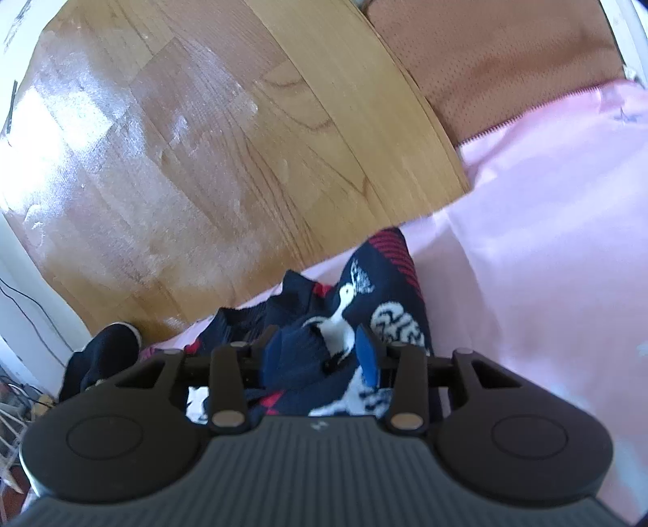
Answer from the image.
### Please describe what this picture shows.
The picture shows a black gripper positioned over a dark knit item with white animal designs and red accents, lying on pink fabric next to a glossy wooden surface and a brown textured fabric item.

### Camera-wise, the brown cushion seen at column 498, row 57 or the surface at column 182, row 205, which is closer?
the brown cushion seen at column 498, row 57

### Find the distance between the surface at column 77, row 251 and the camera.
roughly 39.5 cm

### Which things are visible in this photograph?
The photograph shows a dark navy patterned knit item, pink fabric, a brown textured fabric item, a light wooden surface, some cables and a black gripper.

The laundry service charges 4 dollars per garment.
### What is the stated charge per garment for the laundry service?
4 dollars

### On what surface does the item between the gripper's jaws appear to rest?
It appears to rest on a pale pink fabric, beside a glossy wooden surface.

